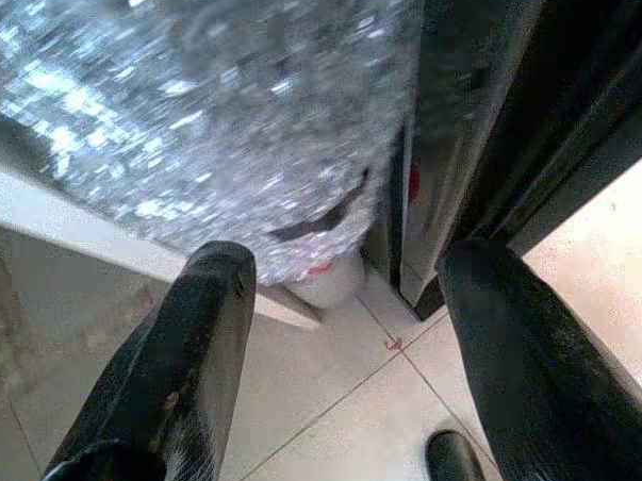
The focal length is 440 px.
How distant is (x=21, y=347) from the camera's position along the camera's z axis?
77.5 centimetres

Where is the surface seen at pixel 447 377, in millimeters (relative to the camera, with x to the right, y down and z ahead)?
(180, 195, 616)

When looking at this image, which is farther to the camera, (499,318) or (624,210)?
(624,210)

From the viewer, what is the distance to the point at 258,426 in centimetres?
65.1

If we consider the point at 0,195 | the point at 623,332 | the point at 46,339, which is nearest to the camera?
the point at 0,195

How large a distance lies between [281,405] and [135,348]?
63.3cm

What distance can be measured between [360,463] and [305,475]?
8.2cm

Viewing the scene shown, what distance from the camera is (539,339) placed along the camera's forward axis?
0.066 meters

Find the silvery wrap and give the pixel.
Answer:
[224,125]

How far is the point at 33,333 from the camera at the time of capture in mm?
776

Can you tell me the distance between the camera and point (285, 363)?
0.665 m

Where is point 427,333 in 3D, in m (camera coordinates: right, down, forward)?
(0.156, 0.137, 0.636)

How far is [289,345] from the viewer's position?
67.1 cm

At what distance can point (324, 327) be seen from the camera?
66.9cm

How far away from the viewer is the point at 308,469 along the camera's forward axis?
622mm

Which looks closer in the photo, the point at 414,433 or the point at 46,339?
the point at 414,433

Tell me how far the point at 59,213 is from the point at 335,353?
556mm
